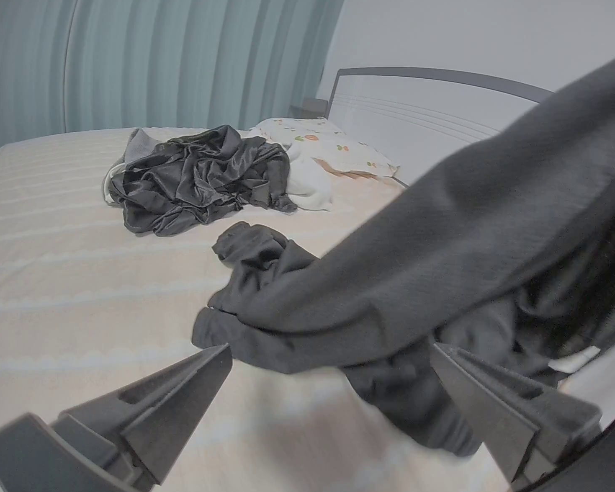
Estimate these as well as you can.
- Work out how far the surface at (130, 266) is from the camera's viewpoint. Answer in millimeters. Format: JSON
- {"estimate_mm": 230}
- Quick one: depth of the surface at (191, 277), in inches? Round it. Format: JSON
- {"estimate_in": 10}
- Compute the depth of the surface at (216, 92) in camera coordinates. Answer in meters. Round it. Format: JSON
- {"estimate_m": 1.15}
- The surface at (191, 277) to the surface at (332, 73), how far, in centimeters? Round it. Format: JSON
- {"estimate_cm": 150}
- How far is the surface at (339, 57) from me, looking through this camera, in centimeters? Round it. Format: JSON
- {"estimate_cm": 107}
